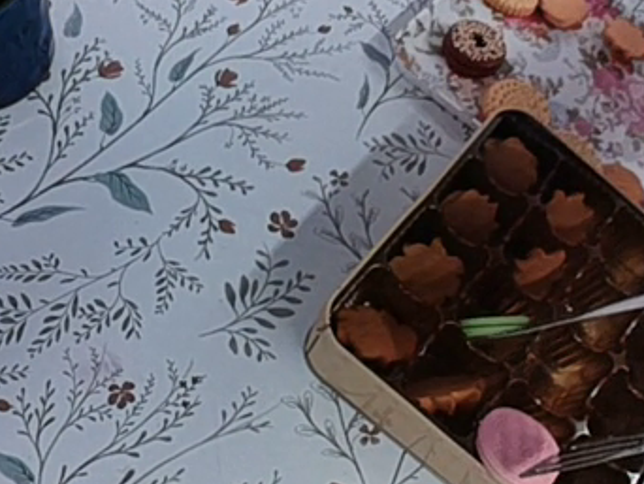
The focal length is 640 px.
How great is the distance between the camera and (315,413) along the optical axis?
320mm

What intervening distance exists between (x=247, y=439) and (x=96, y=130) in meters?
0.198

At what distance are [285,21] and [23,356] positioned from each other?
270 mm

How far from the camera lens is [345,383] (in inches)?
11.91

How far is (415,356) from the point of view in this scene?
29.8 cm

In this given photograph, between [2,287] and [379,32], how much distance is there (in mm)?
292

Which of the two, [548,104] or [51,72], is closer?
[51,72]

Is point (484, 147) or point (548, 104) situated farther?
point (548, 104)

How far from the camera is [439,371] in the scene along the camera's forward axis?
30.2cm

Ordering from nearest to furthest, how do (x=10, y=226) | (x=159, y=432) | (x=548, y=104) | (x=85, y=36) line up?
(x=159, y=432)
(x=10, y=226)
(x=85, y=36)
(x=548, y=104)

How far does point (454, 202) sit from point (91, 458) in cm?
22.8

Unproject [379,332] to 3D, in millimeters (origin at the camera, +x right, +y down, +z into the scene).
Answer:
(28, 44, 312)

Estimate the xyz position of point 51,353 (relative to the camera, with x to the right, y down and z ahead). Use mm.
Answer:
(-139, 57, 307)

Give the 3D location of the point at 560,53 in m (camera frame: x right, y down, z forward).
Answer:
(0.180, -0.142, 0.448)

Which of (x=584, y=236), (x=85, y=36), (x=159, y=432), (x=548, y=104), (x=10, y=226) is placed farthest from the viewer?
(x=548, y=104)

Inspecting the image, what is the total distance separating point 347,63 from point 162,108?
0.124m

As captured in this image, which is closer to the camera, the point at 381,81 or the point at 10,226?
the point at 10,226

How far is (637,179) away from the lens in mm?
408

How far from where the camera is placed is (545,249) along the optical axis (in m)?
0.333

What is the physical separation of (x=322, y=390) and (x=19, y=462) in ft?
0.524

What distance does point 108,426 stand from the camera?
0.299m

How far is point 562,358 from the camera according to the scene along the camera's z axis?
1.002ft

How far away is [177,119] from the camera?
37.4cm
